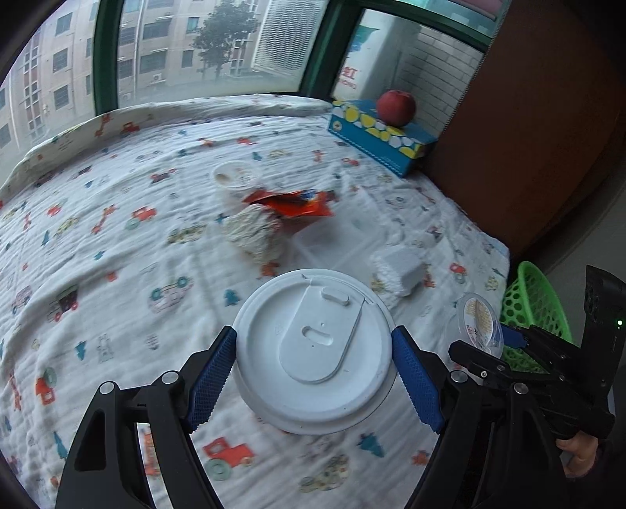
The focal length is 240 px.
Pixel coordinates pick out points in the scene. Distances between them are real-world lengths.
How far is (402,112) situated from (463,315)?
0.423 m

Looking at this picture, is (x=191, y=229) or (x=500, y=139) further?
(x=500, y=139)

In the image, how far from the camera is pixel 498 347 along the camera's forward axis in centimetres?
16.1

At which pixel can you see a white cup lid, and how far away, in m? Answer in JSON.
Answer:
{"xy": [313, 350], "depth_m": 0.108}

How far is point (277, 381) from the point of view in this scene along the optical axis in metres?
0.101

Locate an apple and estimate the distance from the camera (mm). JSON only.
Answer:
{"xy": [395, 107], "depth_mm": 389}

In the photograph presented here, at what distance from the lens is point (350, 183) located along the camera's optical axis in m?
0.392

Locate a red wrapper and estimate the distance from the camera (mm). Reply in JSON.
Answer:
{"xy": [297, 206], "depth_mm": 264}

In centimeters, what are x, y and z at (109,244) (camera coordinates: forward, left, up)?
(20.9, 24.1, 2.6)

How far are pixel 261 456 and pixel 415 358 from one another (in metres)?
0.152

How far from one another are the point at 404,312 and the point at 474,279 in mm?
171

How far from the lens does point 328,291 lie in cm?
12.2

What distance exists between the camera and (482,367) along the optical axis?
12.8 cm

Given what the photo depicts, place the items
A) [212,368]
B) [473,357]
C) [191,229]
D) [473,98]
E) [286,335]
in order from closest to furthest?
[212,368] < [286,335] < [473,357] < [191,229] < [473,98]

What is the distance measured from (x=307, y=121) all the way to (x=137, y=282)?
20.92 inches

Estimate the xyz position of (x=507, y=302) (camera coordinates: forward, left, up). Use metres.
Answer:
(0.318, -0.342, -0.063)

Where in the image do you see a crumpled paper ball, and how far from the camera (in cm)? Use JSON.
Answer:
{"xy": [254, 231], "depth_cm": 21.9}

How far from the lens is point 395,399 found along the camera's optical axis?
7.71 inches

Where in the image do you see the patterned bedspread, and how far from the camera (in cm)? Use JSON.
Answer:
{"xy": [117, 243], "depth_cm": 21.4}

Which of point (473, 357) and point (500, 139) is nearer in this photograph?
point (473, 357)

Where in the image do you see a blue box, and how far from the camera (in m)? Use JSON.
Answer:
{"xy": [379, 135], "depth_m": 0.431}

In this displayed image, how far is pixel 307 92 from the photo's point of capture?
640 millimetres

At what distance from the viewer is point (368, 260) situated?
297 millimetres
